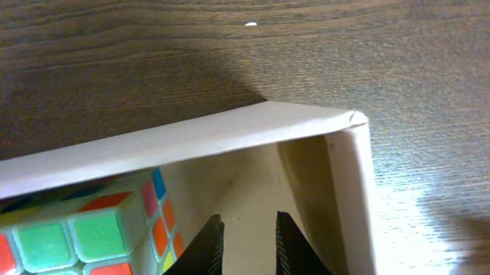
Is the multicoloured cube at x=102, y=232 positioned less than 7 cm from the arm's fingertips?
yes
